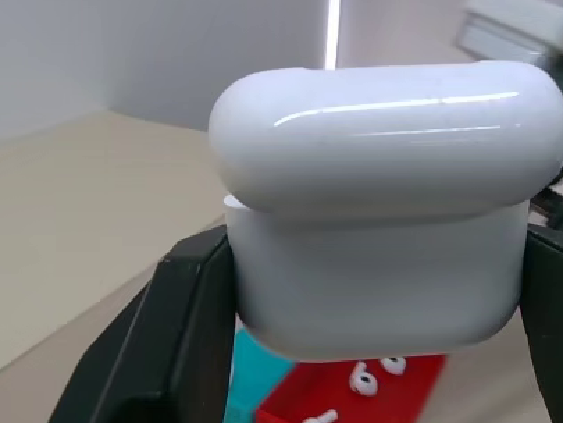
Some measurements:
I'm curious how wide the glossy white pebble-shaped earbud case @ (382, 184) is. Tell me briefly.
Just about 2in.
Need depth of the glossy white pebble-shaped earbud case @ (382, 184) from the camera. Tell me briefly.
Close to 3in.
